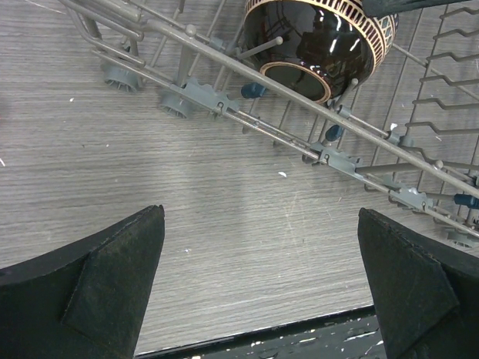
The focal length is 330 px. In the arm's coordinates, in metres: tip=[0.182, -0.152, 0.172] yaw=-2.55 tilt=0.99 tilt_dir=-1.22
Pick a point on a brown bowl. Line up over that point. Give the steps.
Brown bowl: at (332, 51)
Spot straight below the gripper: (200, 208)
Error right in the picture ≈ 0.058 m
Error up in the picture ≈ 0.099 m
Picture right, in the arm's axes = (cos(yaw), sin(yaw)) = (cos(-2.55), sin(-2.55)) = (-0.830, -0.558)
Picture up, in the arm's axes = (-sin(yaw), cos(yaw)) = (0.558, -0.830)
Move = error right × picture right + error up × picture up = 0.058 × (-0.830, -0.558) + 0.099 × (0.558, -0.830) = (0.007, -0.115) m
Goal = tip + move = (0.182, -0.152) + (0.007, -0.115) = (0.189, -0.267) m
Distance to move = √(0.007² + (-0.115)²) = 0.115 m
Lined up already (within 0.02 m)? 0.115 ≥ 0.02, so no
